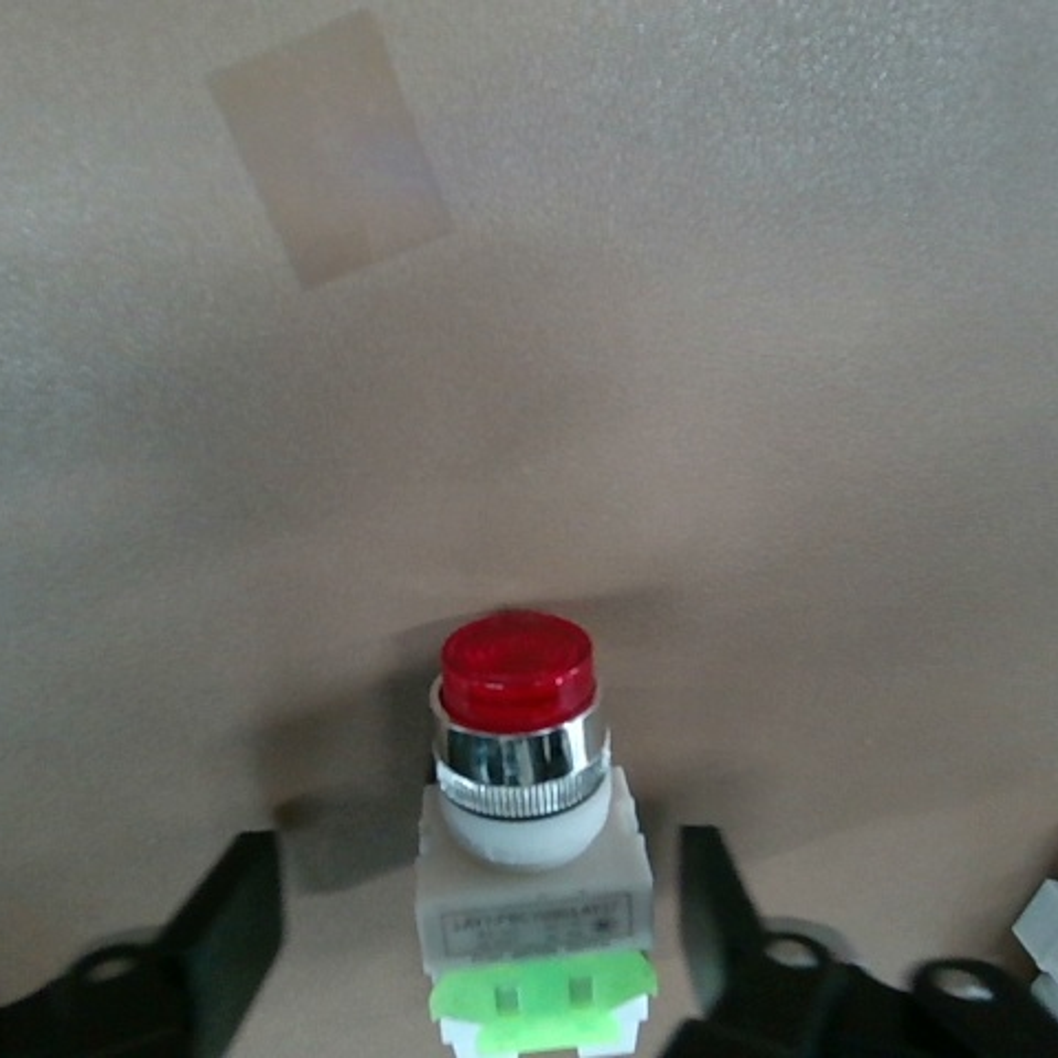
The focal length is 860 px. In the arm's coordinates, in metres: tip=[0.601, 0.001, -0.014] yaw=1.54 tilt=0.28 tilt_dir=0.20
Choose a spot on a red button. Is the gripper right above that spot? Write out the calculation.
Red button: pixel (519, 851)
Spot straight below the gripper: (482, 861)
Error right in the picture ≈ 0.006 m
Error up in the picture ≈ 0.023 m
Picture right, in the arm's axes = (cos(yaw), sin(yaw)) = (cos(1.54), sin(1.54)) = (0.031, 1.000)
Picture up, in the arm's axes = (-sin(yaw), cos(yaw)) = (-1.000, 0.031)
Move = error right · picture right + error up · picture up = 0.006 · (0.031, 1.000) + 0.023 · (-1.000, 0.031) = (-0.023, 0.007) m
Goal = tip + move = (0.601, 0.001) + (-0.023, 0.007) = (0.578, 0.008) m
Length of the move = √((-0.023)² + 0.007²) = 0.024 m
Lined up (within 0.02 m)? 0.024 ≥ 0.02, so no
